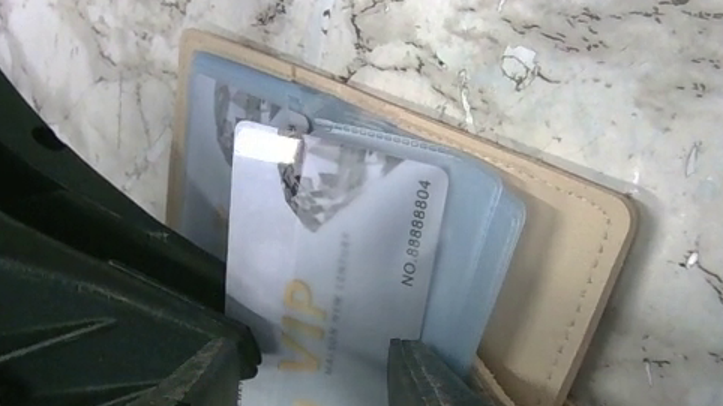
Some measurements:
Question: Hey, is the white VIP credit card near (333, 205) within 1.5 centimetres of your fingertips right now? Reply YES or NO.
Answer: NO

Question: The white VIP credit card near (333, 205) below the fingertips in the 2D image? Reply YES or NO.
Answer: NO

